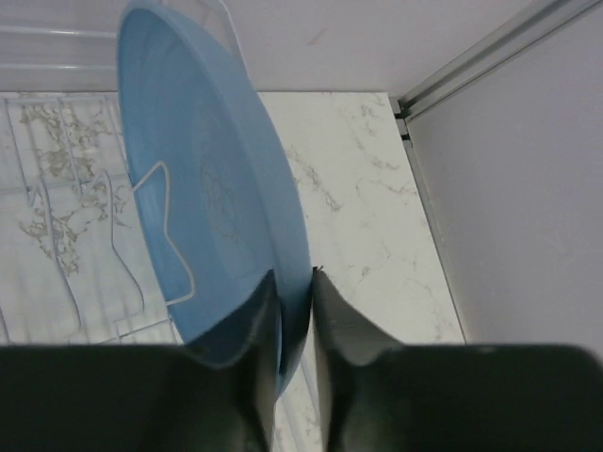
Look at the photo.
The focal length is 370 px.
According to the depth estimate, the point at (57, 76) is 252 mm from the camera.
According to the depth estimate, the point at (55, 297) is 246 mm from the camera.
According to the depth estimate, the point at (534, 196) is 400 mm from the camera.
